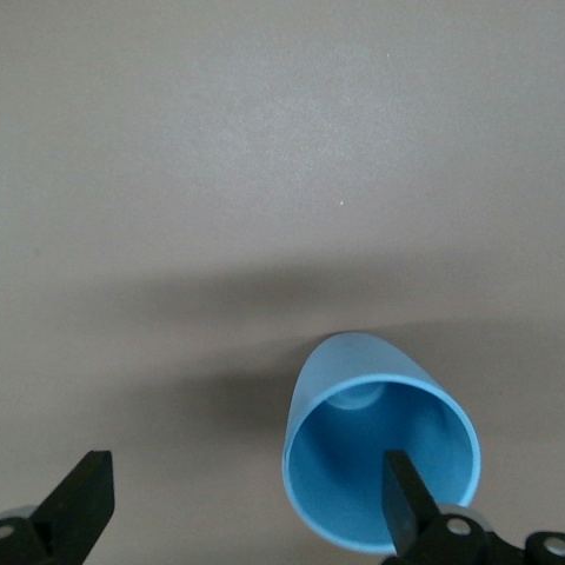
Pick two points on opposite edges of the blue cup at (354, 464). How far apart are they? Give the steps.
Physical span ~ 7.9 cm
Opposite edges: (302, 519), (434, 382)
Apparent span = sqrt((434 - 302)**2 + (519 - 382)**2) = 190 px
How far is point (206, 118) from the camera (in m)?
0.257
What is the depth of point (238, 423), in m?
0.291
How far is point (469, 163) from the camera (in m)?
0.259
